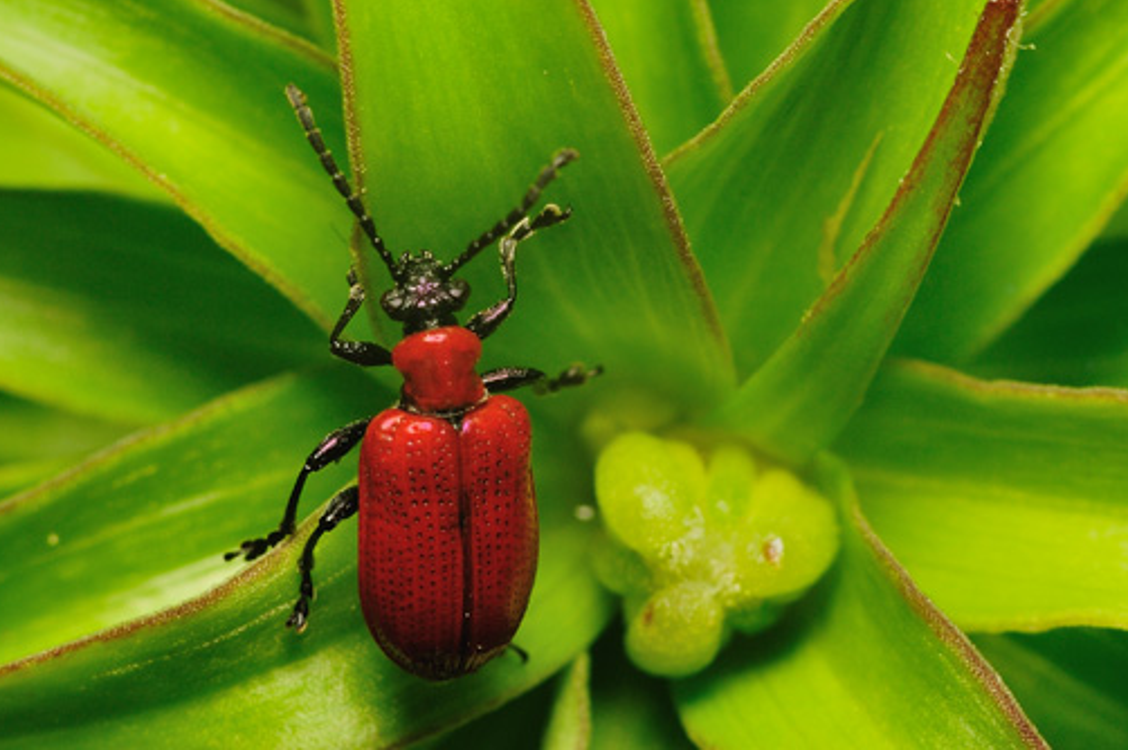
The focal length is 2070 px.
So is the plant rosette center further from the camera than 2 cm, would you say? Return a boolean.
true
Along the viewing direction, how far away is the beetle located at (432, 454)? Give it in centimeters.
About 4 cm.
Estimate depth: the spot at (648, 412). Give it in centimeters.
I'd say 4 cm.
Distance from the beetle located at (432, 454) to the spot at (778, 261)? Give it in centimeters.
Close to 1 cm.
